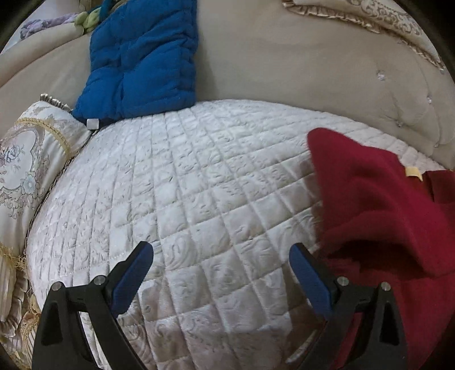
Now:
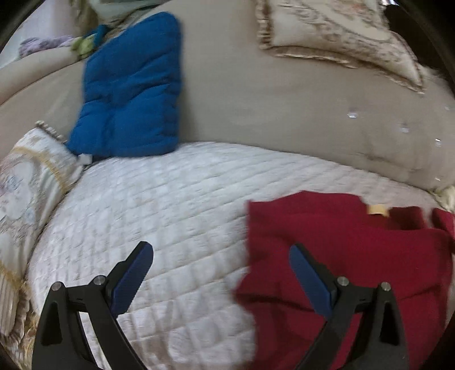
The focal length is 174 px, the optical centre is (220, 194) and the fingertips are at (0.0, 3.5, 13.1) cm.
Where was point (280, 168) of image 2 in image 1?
[311, 121]
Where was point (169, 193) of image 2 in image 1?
[187, 142]
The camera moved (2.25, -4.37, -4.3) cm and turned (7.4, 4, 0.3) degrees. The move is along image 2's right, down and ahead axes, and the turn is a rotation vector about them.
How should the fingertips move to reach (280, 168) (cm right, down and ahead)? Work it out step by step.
Match in image 1: (311, 121)
Lens distortion: too large to triangulate
Depth: about 33.2 cm
Right of the camera: about 12.1 cm
Down from the camera: about -5.2 cm
From the fingertips = (right, down, depth) - fingertips = (12.1, -5.2, 33.2) - (0.0, 3.5, 13.1) = (12.1, -8.7, 20.1) cm
Would the fingertips close on that exact spot? no
